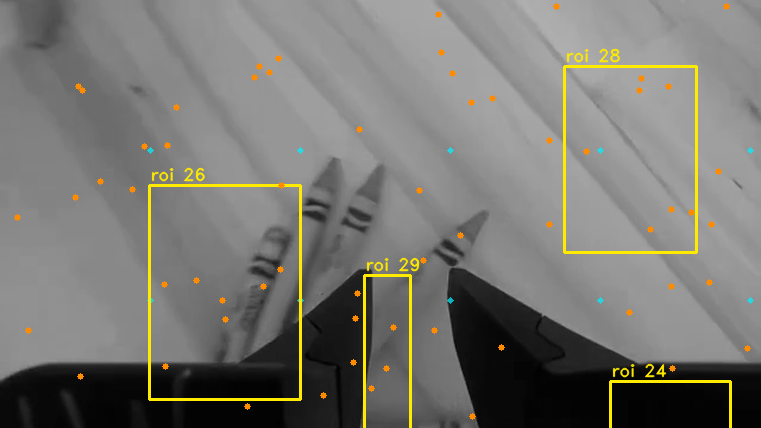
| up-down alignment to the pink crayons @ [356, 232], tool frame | 4 mm up. |
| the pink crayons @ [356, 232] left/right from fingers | 19 mm left. |
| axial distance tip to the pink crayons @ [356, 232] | 27 mm. |
